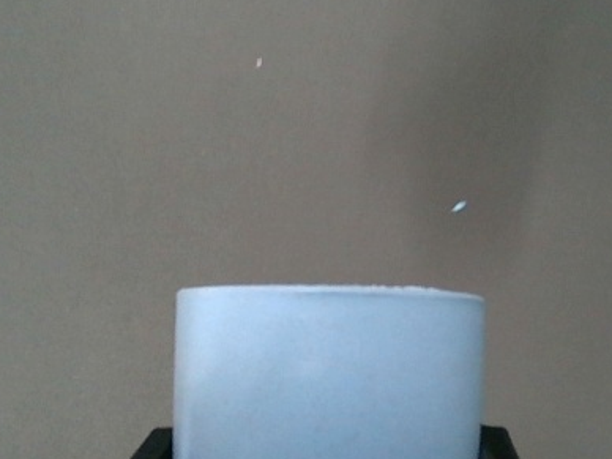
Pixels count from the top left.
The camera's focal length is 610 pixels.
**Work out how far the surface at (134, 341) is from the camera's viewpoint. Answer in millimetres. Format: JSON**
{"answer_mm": 391}

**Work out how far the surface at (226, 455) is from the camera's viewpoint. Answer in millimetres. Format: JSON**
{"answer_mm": 117}

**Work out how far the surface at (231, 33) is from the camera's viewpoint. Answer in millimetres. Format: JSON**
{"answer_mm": 382}

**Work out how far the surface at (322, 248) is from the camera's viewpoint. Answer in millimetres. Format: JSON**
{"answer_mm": 391}

